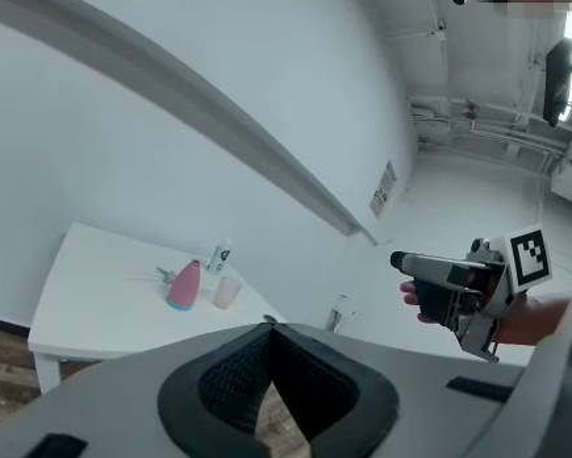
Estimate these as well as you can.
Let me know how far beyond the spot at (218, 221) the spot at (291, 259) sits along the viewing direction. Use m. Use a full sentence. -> In this image, the spot at (291, 259) is behind the spot at (218, 221) by roughly 0.55 m.
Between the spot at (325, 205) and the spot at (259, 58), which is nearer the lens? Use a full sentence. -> Of the spot at (325, 205) and the spot at (259, 58), the one nearer the lens is the spot at (259, 58).
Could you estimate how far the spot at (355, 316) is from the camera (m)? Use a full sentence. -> Along the camera's viewing axis, the spot at (355, 316) is 2.37 m out.
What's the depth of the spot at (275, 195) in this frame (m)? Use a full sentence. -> The range from the camera to the spot at (275, 195) is 1.25 m.
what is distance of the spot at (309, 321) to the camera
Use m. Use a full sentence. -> In camera coordinates, the spot at (309, 321) has a depth of 2.19 m.
